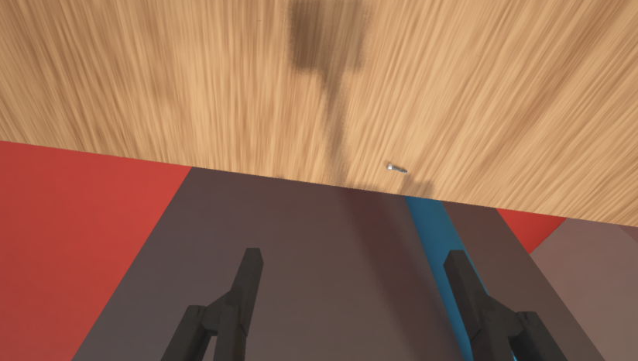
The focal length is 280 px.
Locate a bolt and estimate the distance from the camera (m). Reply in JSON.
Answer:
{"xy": [395, 168], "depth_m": 0.221}

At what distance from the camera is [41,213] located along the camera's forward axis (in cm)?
135.3

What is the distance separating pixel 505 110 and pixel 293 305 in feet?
1.443

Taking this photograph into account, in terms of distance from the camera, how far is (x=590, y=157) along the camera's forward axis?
0.219 m

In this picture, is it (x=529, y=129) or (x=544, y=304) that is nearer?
(x=529, y=129)

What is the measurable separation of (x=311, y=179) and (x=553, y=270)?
174.8 cm

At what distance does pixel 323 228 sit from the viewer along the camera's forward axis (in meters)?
0.645

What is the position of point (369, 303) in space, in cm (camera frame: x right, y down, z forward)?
(9.6, 23.2, 51.9)

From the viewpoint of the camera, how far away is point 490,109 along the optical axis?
0.636 feet

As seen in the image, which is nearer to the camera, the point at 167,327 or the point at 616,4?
the point at 616,4

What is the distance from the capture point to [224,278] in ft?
1.667

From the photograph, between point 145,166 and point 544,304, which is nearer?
point 544,304

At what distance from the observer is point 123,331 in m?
0.415

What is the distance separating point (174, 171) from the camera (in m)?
1.197

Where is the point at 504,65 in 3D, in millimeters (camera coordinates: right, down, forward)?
(119, -74, 175)

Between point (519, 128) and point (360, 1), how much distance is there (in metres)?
0.149

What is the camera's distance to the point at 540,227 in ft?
4.650

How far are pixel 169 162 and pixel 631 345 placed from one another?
171.1 centimetres
